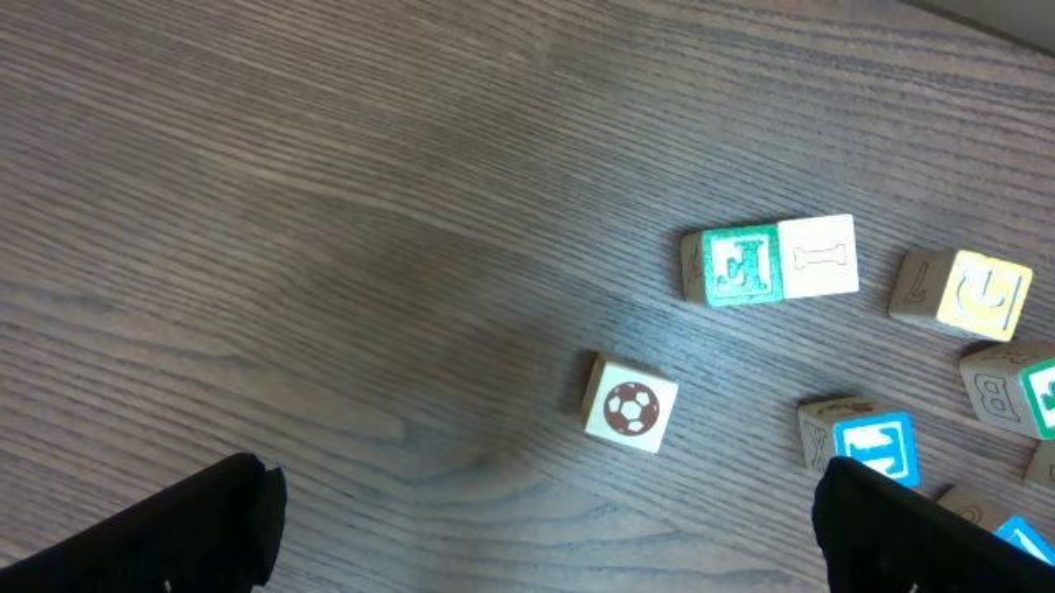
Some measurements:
<question>Would the ball-marked cube at column 628, row 402 go between two walls 6.7 centimeters apart? (Y/N)</question>
<answer>Y</answer>
